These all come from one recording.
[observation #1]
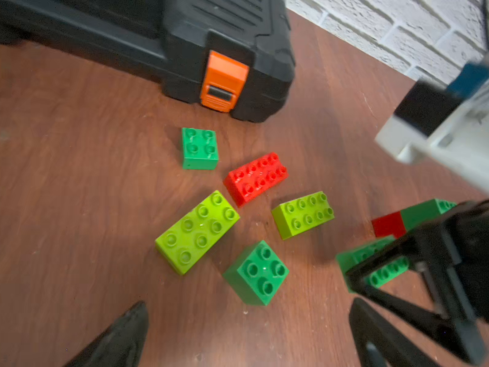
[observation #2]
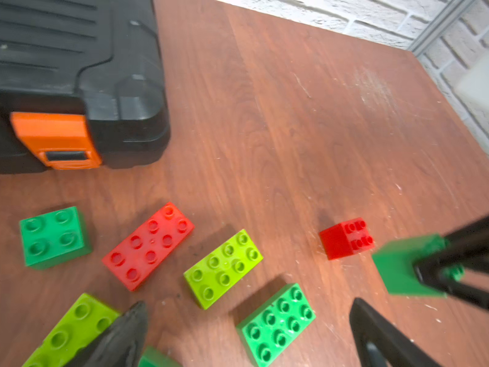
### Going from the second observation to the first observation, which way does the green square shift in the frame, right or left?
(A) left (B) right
(B) right

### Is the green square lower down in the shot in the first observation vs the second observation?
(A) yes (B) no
(B) no

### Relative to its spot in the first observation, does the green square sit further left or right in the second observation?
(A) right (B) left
(B) left

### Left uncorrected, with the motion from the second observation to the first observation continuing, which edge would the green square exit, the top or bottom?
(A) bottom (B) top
(B) top

